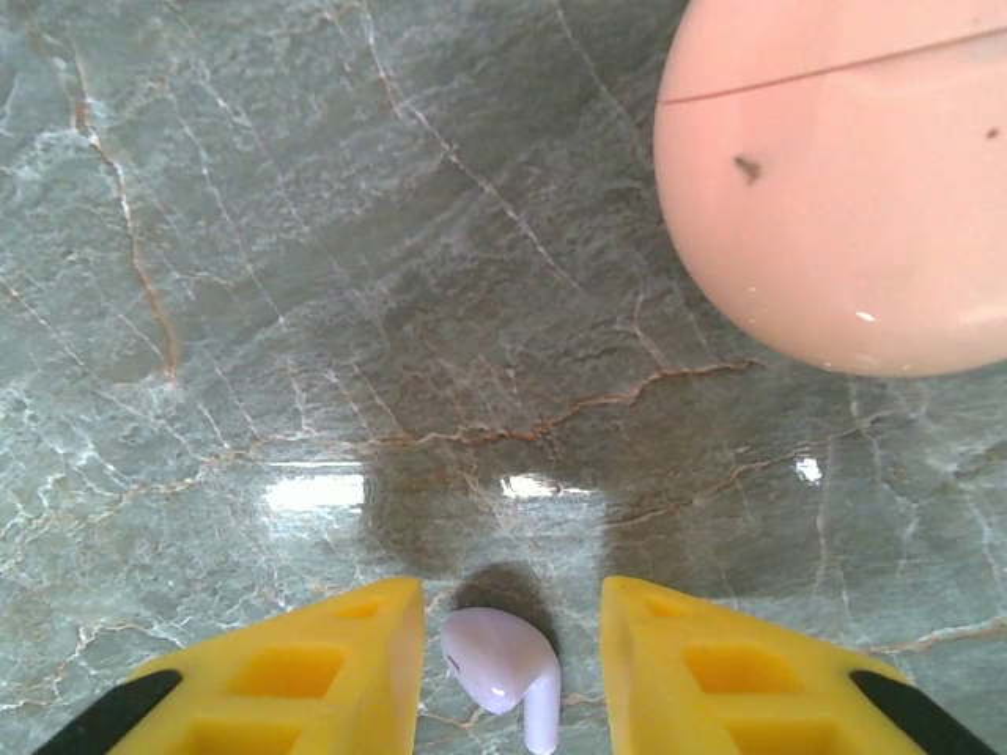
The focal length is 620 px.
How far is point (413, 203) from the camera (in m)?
0.077
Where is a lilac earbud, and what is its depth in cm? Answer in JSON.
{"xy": [501, 666], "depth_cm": 9.5}
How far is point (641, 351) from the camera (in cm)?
8.1
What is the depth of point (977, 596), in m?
0.091
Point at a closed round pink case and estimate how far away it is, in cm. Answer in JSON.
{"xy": [850, 175], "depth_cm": 5.1}
